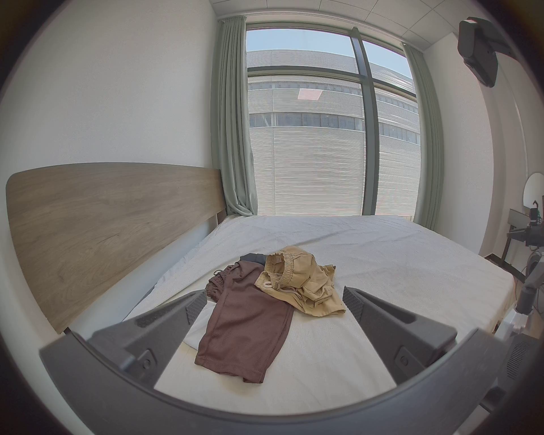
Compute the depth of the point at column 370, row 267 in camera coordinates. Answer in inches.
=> ~22.9 inches
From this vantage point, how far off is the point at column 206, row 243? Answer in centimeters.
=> ~84.0 centimeters
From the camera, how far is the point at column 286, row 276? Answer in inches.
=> ~16.2 inches
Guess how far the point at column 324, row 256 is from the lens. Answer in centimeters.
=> ~70.7 centimeters
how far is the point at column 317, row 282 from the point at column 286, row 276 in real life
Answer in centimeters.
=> ~14.0 centimeters
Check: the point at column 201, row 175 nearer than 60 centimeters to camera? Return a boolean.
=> false
